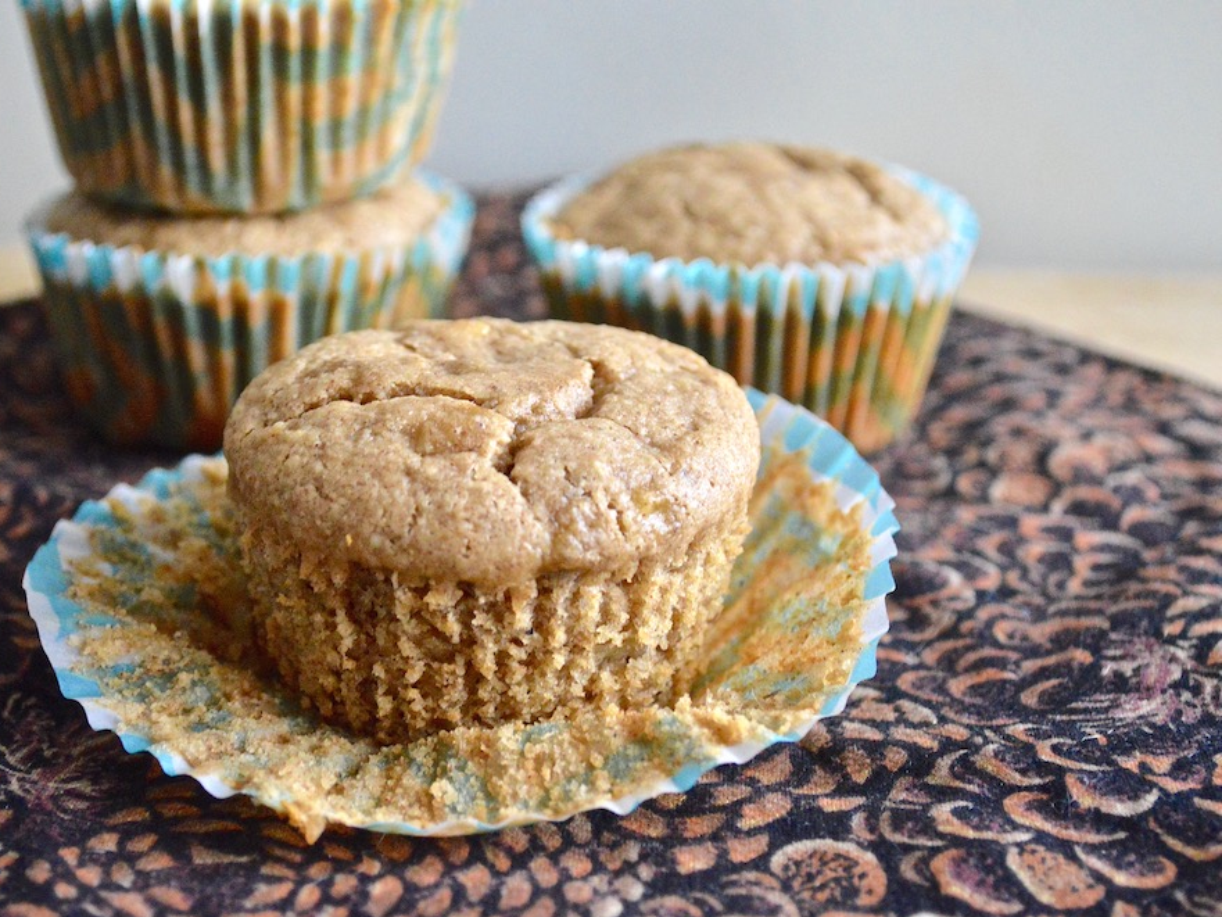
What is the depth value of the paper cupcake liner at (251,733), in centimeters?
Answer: around 27.6 centimetres
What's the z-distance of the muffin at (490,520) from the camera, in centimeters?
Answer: around 26.5 centimetres
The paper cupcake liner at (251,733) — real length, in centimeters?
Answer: around 10.9 centimetres
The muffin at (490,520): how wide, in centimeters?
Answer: around 6.6 centimetres
